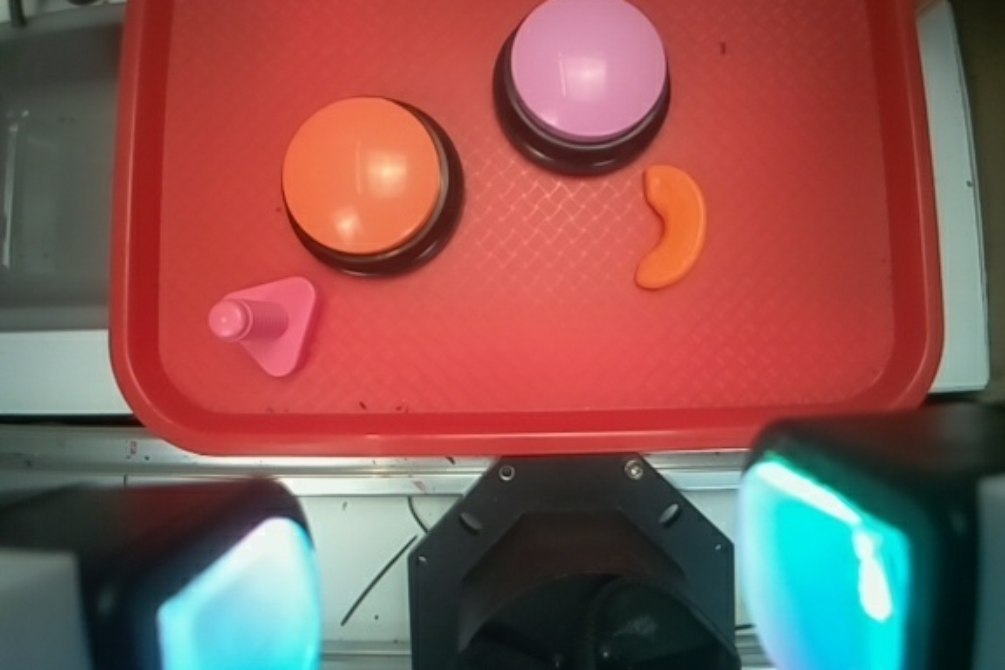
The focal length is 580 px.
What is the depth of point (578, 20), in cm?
26.3
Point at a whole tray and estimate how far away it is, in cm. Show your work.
Position in the image: (522, 402)
Edge pixels: (117, 167), (930, 167)
Span in the image = 930 − 117 = 813 px
True span ≈ 41.6 cm
Distance = focal length × true span / span in the image = 580 × 41.6 / 813 = 29.7 cm
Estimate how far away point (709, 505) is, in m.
0.288
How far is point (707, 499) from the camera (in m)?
0.288
